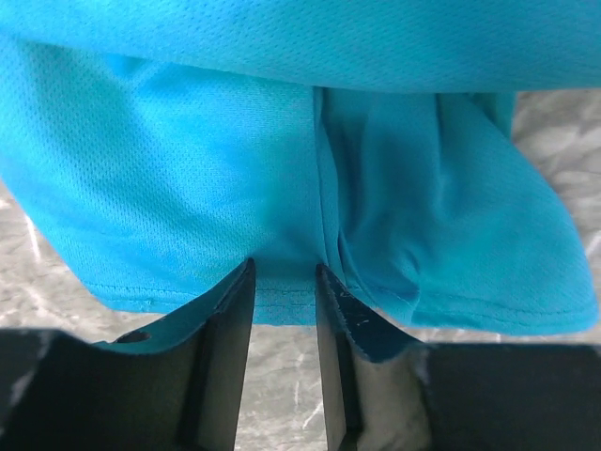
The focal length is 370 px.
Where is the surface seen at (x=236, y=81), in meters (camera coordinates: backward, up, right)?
(-0.115, 0.046, -0.020)

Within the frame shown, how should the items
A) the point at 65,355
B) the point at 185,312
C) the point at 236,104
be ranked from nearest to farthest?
1. the point at 65,355
2. the point at 185,312
3. the point at 236,104

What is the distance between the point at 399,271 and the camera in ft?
0.51

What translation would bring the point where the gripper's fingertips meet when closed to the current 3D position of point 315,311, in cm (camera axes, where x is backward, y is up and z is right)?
(-1.2, -1.9, 1.3)

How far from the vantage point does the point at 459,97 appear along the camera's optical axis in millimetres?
126

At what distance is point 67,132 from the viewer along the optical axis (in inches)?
4.74

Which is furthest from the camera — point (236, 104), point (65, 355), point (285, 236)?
point (285, 236)

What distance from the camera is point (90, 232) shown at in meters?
0.14

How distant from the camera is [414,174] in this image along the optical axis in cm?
13.7

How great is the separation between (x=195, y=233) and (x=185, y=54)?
0.215ft

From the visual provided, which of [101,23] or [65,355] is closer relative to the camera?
[65,355]

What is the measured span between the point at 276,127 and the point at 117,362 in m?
0.09

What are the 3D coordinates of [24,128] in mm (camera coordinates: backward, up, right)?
(-118, 32, -89)

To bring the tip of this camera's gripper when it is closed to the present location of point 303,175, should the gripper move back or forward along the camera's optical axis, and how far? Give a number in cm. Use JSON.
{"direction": "back", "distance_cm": 1.9}

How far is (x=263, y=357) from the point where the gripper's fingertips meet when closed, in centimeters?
8.1

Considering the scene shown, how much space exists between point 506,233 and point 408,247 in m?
0.04

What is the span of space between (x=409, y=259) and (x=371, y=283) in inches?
0.75

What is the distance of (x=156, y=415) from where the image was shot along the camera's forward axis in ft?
0.20

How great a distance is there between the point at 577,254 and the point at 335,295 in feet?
0.35

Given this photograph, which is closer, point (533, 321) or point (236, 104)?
point (236, 104)

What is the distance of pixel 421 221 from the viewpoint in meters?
0.14

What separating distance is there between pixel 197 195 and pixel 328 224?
5.0cm

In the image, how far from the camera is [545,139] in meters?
0.15

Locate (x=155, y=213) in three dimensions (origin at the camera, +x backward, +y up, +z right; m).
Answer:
(-0.136, 0.005, -0.053)

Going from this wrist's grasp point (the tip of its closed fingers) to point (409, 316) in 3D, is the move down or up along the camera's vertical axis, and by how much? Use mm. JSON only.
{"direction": "down", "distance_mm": 22}

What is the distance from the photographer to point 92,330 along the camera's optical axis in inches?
7.57

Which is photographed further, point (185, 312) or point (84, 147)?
point (84, 147)
